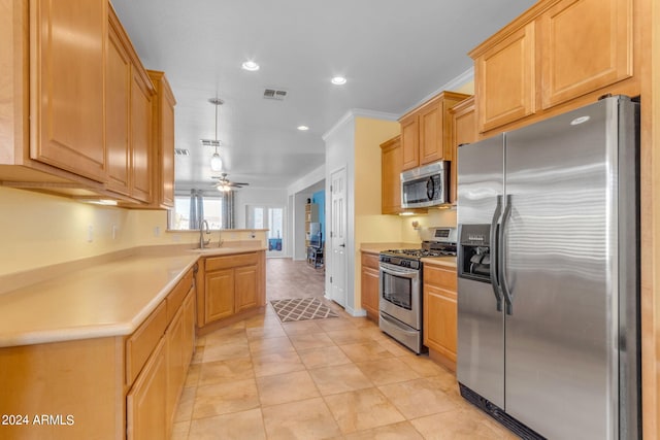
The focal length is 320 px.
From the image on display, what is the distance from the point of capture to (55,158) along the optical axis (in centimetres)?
111

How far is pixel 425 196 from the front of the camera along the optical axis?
10.8 ft

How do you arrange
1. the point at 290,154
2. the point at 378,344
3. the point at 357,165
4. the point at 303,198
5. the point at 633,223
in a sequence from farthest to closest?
the point at 303,198 → the point at 290,154 → the point at 357,165 → the point at 378,344 → the point at 633,223

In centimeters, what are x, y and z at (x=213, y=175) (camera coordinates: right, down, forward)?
(-329, -126, 918)

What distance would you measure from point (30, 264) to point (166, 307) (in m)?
0.71

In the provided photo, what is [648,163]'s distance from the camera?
136 cm

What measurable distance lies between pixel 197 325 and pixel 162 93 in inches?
90.2

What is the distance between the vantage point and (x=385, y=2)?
224 cm

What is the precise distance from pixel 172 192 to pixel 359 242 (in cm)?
230

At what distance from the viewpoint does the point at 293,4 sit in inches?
88.8

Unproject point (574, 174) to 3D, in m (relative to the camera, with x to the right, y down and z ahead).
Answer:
(1.15, -0.21, 1.51)

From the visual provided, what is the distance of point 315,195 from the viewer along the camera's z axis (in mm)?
11016

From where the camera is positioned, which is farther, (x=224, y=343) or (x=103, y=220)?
(x=224, y=343)

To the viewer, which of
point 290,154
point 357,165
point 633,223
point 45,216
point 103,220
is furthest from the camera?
point 290,154

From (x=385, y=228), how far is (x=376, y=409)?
2587 mm

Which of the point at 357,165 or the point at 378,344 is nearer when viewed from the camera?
the point at 378,344

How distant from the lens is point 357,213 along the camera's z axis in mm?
4266

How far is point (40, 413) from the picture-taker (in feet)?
3.23

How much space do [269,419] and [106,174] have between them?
1.69 meters

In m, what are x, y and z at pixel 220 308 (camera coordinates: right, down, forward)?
(-1.24, 1.00, 3.65)

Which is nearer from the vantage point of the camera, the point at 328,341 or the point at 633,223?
the point at 633,223

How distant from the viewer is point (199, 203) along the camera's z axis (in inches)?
448

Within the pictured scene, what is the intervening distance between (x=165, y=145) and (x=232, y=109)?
1558mm
